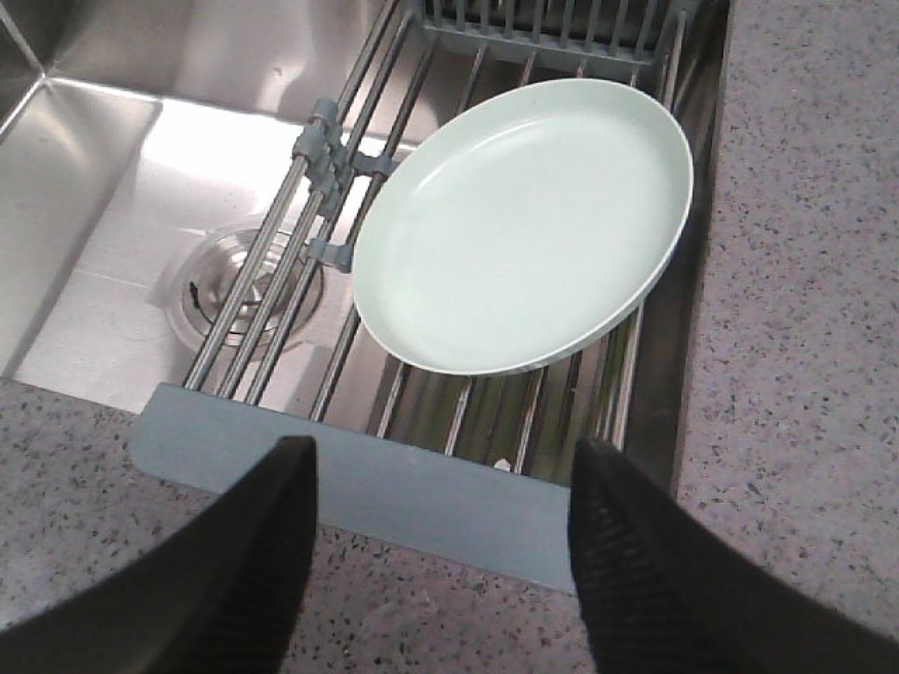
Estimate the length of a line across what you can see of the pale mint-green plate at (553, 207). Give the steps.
True size ≈ 17.2 cm
Opposite edges: (376, 340), (673, 118)
Apparent size = √((673 - 376)² + (340 - 118)²) = 371 px
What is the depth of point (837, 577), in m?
0.227
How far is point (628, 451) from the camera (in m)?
0.285
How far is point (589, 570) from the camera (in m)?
0.107
